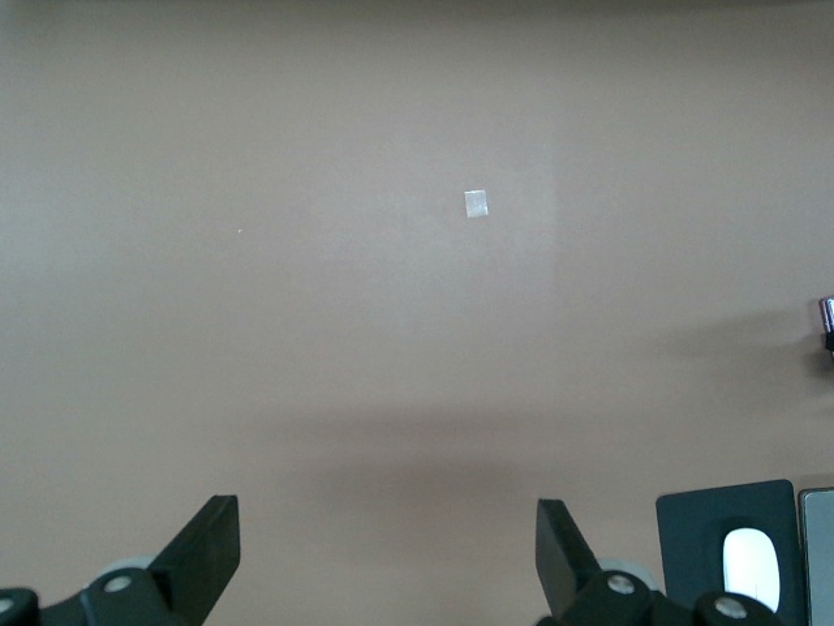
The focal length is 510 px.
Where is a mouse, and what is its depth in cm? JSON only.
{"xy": [747, 569], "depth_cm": 58.0}
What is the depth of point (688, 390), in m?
0.59
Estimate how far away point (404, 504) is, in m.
0.60
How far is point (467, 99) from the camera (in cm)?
58.0
